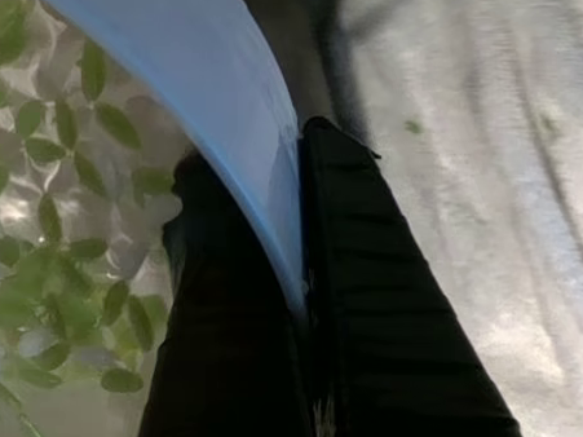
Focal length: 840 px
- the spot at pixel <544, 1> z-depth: 27.2 cm
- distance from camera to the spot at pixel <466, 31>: 29.3 cm
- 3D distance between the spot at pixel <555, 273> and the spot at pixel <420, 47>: 9.6 cm
